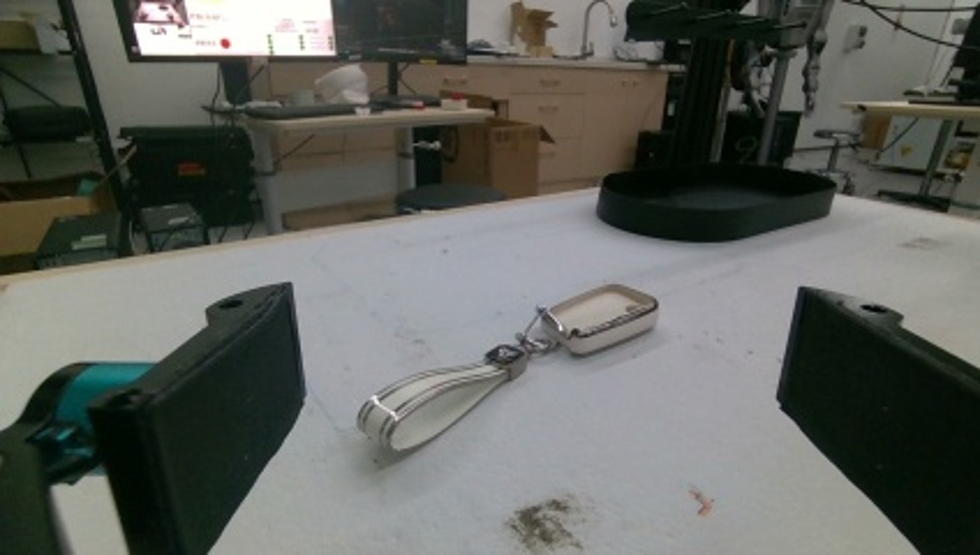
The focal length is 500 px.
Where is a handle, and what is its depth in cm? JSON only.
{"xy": [419, 405], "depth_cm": 18.5}
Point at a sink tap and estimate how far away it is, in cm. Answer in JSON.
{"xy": [585, 52], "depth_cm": 321.0}
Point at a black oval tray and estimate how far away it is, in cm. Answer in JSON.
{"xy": [736, 190], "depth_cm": 61.9}
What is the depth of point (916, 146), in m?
3.398
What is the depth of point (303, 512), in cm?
16.3
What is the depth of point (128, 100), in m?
2.634
